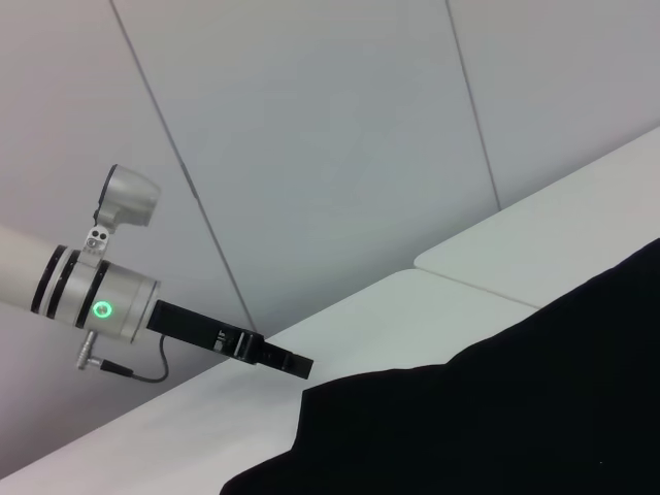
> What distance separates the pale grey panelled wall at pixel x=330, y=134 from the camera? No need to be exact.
79 centimeters
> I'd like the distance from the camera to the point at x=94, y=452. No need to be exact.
63 centimeters
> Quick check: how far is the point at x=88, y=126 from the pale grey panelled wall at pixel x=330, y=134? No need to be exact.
28 centimeters
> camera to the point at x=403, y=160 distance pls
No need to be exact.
83 centimeters
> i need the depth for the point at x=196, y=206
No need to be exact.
76 centimeters
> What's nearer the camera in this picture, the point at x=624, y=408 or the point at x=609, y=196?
The point at x=624, y=408
